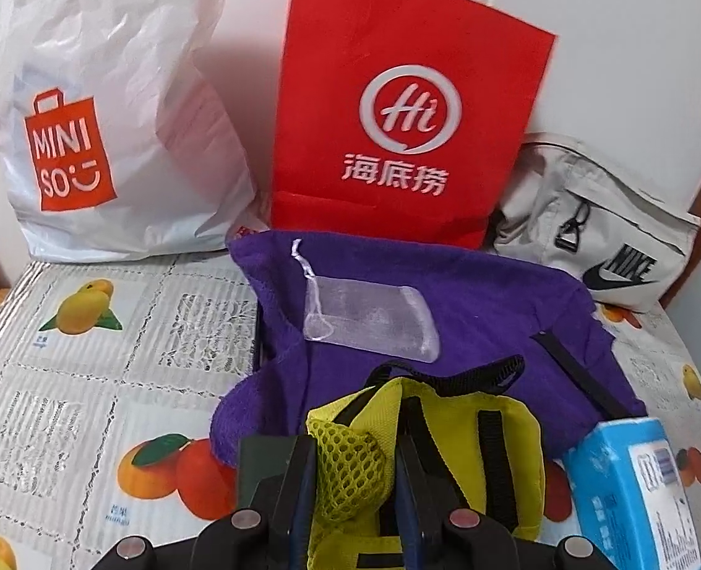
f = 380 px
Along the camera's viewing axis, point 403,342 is 12 inches out.
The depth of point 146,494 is 7 inches.
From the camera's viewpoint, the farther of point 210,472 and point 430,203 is point 430,203.
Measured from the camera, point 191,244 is 13 inches away.
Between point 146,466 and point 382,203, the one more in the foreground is point 146,466.
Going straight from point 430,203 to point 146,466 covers 13 inches.
